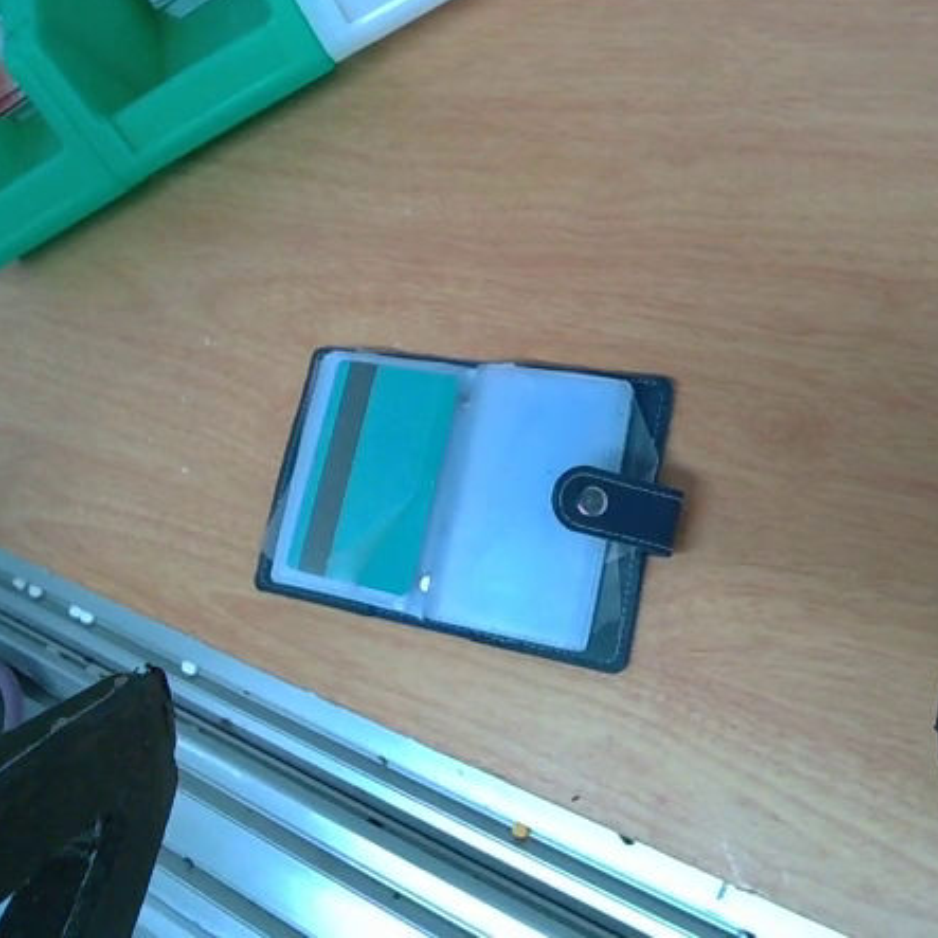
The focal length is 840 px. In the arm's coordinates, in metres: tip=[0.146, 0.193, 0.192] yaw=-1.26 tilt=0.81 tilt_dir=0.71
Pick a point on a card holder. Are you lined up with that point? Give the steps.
Card holder: at (481, 502)
Going straight down, the gripper lands at: (778, 683)
Offset right in the picture: about -0.100 m
Offset up in the picture: about 0.062 m
Picture right, in the arm's axes = (cos(yaw), sin(yaw)) = (cos(-1.26), sin(-1.26)) = (0.306, -0.952)
Picture up, in the arm's axes = (-sin(yaw), cos(yaw)) = (0.952, 0.306)
Move = offset right * picture right + offset up * picture up = -0.100 * (0.306, -0.952) + 0.062 * (0.952, 0.306) = (0.028, 0.114) m
Target = tip + move = (0.146, 0.193) + (0.028, 0.114) = (0.174, 0.307) m
Length of the move = sqrt(0.028^2 + 0.114^2) = 0.117 m
Lined up (within 0.02 m)? 0.117 >= 0.02, so no
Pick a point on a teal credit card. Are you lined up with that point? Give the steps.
Teal credit card: at (358, 530)
Going straight down, the gripper lands at: (778, 683)
Offset right in the picture: about -0.150 m
Offset up in the picture: about 0.054 m
Picture right, in the arm's axes = (cos(yaw), sin(yaw)) = (cos(-1.26), sin(-1.26)) = (0.306, -0.952)
Picture up, in the arm's axes = (-sin(yaw), cos(yaw)) = (0.952, 0.306)
Move = offset right * picture right + offset up * picture up = -0.150 * (0.306, -0.952) + 0.054 * (0.952, 0.306) = (0.006, 0.159) m
Target = tip + move = (0.146, 0.193) + (0.006, 0.159) = (0.152, 0.352) m
Length of the move = sqrt(0.006^2 + 0.159^2) = 0.159 m
Lined up (within 0.02 m)? 0.159 >= 0.02, so no
